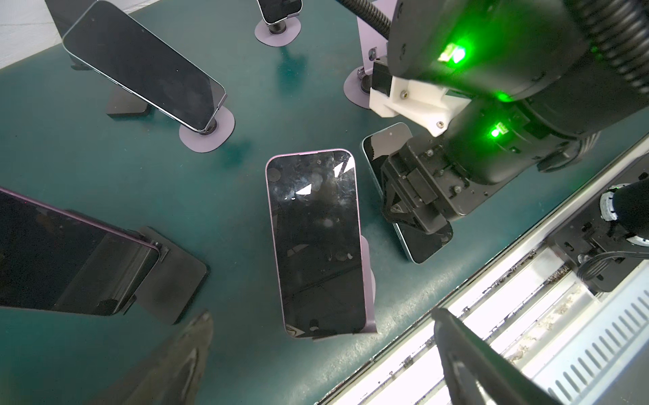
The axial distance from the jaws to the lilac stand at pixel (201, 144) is 28 centimeters.
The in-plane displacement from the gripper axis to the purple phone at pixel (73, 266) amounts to 21 centimeters to the left and 5 centimeters down.
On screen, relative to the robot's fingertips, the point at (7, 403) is lower.
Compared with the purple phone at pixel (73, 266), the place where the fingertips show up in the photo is lower.
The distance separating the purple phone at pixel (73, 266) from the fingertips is 23 centimeters.
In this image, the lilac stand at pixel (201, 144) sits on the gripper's left.
